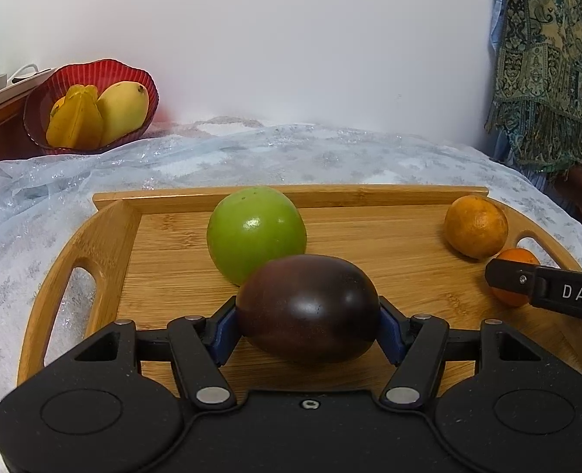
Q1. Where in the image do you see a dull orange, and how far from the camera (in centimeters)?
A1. (x=476, y=225), 20.9 cm

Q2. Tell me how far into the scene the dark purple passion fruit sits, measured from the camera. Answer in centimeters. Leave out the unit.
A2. 11.1

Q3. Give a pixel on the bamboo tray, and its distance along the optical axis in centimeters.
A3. (x=108, y=228), 20.5 cm

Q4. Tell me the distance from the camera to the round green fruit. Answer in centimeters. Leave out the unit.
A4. 17.1

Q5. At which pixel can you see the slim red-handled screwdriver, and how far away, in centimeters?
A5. not in the image

